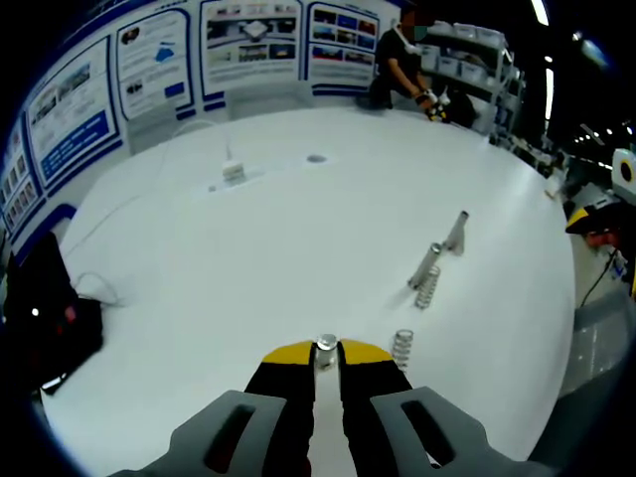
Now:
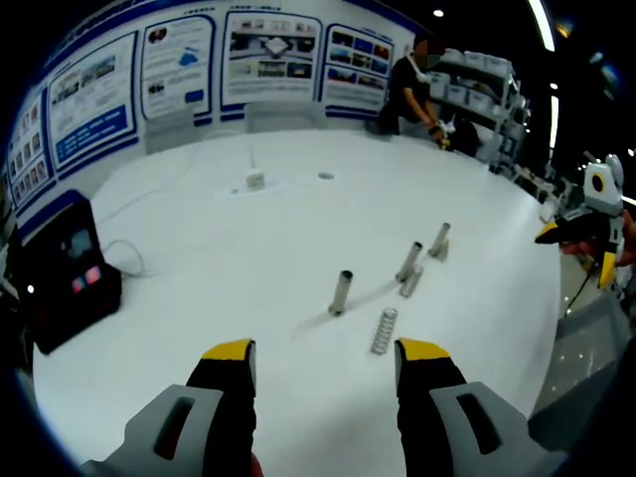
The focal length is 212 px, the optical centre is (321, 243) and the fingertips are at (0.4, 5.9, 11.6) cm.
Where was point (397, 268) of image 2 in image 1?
[409, 274]
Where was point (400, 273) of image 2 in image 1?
[414, 279]
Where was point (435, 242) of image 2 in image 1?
[451, 234]
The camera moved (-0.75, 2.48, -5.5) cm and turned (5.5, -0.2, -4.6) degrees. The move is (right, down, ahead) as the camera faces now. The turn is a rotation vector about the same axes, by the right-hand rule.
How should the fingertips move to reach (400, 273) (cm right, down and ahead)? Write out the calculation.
In image 1: (414, 279)
Lens distortion: small
Without the rotation = (414, 279) rotated by (-5.5, 0.2, 4.6) degrees = (413, 308)
Disparity in y = 308 - 273 = 35 px
Pixels from centre = 308 - 243 = 65 px
Depth = (focal length * move down - pixels from centre * move ahead) / disparity = (212 * 2.48 - 65 * (-5.5)) / 35 = (525.76 - (-357.5)) / 35 = 883.26 / 35 = 25.2 cm
Right of the camera ≈ 10.1 cm
Down from the camera ≈ 3.9 cm
From the fingertips = (right, down, depth) - fingertips = (10.1, 3.9, 25.2) - (0.4, 5.9, 11.6) = (9.7, -2.0, 13.6) cm
Between the fingers? no
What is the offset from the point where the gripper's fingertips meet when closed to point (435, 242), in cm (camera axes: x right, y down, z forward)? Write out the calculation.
In image 1: (451, 234)
Lens distortion: large, but it mostly cancels out here
Without the rotation = (451, 234) rotated by (-5.5, 0.2, 4.6) degrees = (452, 265)
Disparity in y = 265 - 242 = 23 px
Pixels from centre = 265 - 243 = 22 px
Depth = (focal length * move down - pixels from centre * move ahead) / disparity = (212 * 2.48 - 22 * (-5.5)) / 23 = (525.76 - (-121)) / 23 = 646.76 / 23 = 28.1 cm
Right of the camera ≈ 17.0 cm
Down from the camera ≈ -0.1 cm
From the fingertips = (right, down, depth) - fingertips = (17.0, -0.1, 28.1) - (0.4, 5.9, 11.6) = (16.6, -6.0, 16.5) cm
Between the fingers? no
